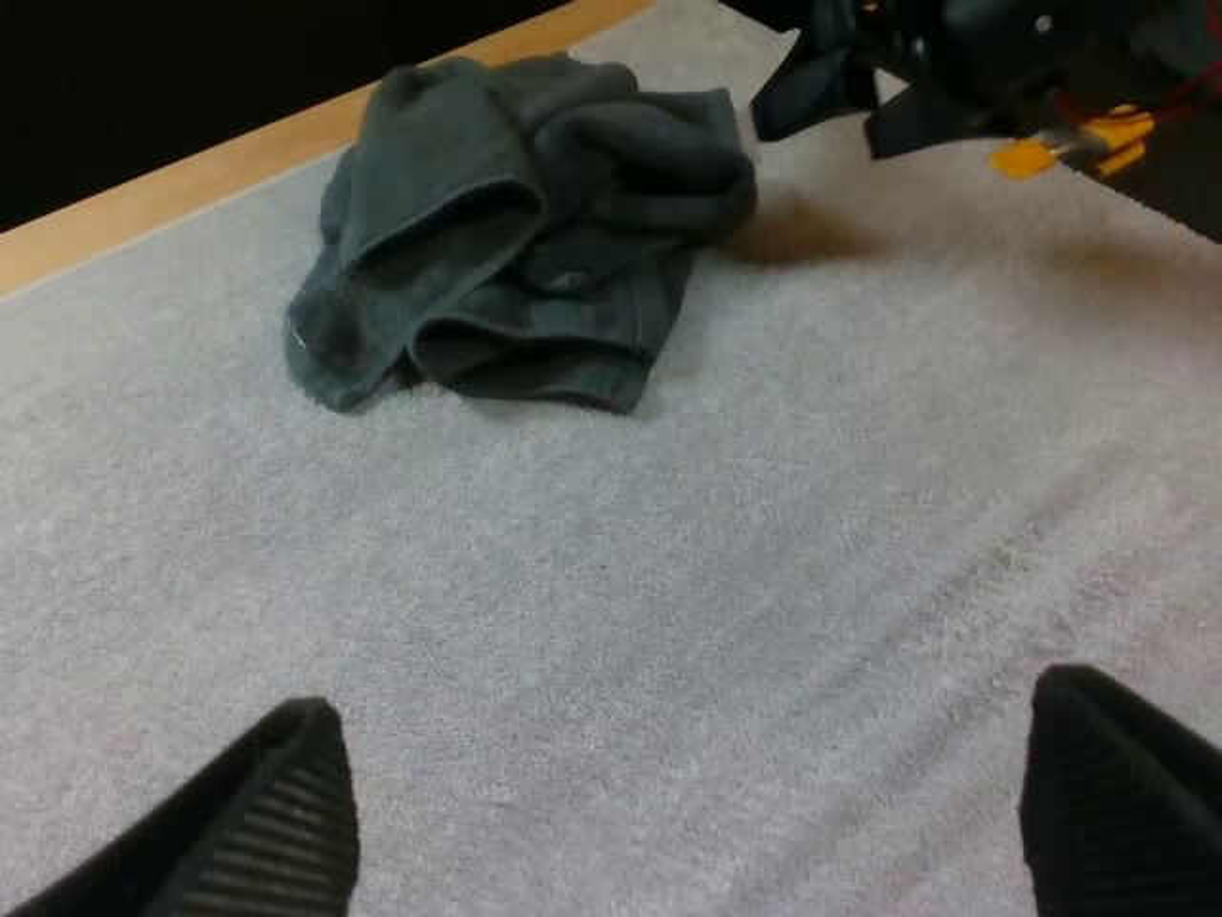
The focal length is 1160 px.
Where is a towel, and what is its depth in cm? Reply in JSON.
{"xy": [520, 211], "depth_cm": 55.7}
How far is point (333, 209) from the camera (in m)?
0.595
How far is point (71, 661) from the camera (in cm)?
45.1
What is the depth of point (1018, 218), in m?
0.652
